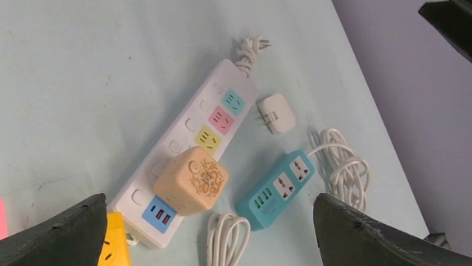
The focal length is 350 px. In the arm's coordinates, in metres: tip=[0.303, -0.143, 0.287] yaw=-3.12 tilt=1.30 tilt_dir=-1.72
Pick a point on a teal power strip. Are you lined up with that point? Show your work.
Teal power strip: pixel (270, 197)
Spot straight below the gripper: (72, 261)
Error right in the image: about 0.256 m
Error up in the image: about 0.100 m
Image right, in the arm's axes = (cos(yaw), sin(yaw)) = (cos(-3.12), sin(-3.12)) = (-1.000, -0.022)
Image up, in the arm's axes = (-sin(yaw), cos(yaw)) = (0.022, -1.000)
Move = error right * image right + error up * image up = 0.256 * (-1.000, -0.022) + 0.100 * (0.022, -1.000) = (-0.254, -0.106) m
Target = tip + move = (0.303, -0.143) + (-0.254, -0.106) = (0.049, -0.249) m
Length of the move = sqrt((-0.254)^2 + (-0.106)^2) = 0.275 m
Lined up (within 0.02 m)? 0.275 >= 0.02, so no
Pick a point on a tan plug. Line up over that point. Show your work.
Tan plug: pixel (192, 181)
Spot straight below the gripper: (72, 261)
Error right in the image: about 0.095 m
Error up in the image: about 0.081 m
Image right, in the arm's axes = (cos(yaw), sin(yaw)) = (cos(-3.12), sin(-3.12)) = (-1.000, -0.022)
Image up, in the arm's axes = (-sin(yaw), cos(yaw)) = (0.022, -1.000)
Move = error right * image right + error up * image up = 0.095 * (-1.000, -0.022) + 0.081 * (0.022, -1.000) = (-0.093, -0.083) m
Target = tip + move = (0.303, -0.143) + (-0.093, -0.083) = (0.210, -0.226) m
Length of the move = sqrt((-0.093)^2 + (-0.083)^2) = 0.125 m
Already lined up (within 0.02 m)? 0.125 >= 0.02, so no
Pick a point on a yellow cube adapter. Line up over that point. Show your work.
Yellow cube adapter: pixel (115, 259)
Spot straight below the gripper: (72, 261)
Error right in the image: about 0.028 m
Error up in the image: about -0.001 m
Image right, in the arm's axes = (cos(yaw), sin(yaw)) = (cos(-3.12), sin(-3.12)) = (-1.000, -0.022)
Image up, in the arm's axes = (-sin(yaw), cos(yaw)) = (0.022, -1.000)
Move = error right * image right + error up * image up = 0.028 * (-1.000, -0.022) + (-0.001) * (0.022, -1.000) = (-0.028, 0.000) m
Target = tip + move = (0.303, -0.143) + (-0.028, 0.000) = (0.275, -0.143) m
Length of the move = sqrt((-0.028)^2 + 0.000^2) = 0.028 m
Already lined up (within 0.02 m)? 0.028 >= 0.02, so no
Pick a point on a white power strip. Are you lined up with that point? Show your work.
White power strip: pixel (204, 127)
Spot straight below the gripper: (72, 261)
Error right in the image: about 0.143 m
Error up in the image: about 0.182 m
Image right, in the arm's axes = (cos(yaw), sin(yaw)) = (cos(-3.12), sin(-3.12)) = (-1.000, -0.022)
Image up, in the arm's axes = (-sin(yaw), cos(yaw)) = (0.022, -1.000)
Move = error right * image right + error up * image up = 0.143 * (-1.000, -0.022) + 0.182 * (0.022, -1.000) = (-0.139, -0.185) m
Target = tip + move = (0.303, -0.143) + (-0.139, -0.185) = (0.164, -0.328) m
Length of the move = sqrt((-0.139)^2 + (-0.185)^2) = 0.231 m
Lined up (within 0.02 m)? 0.231 >= 0.02, so no
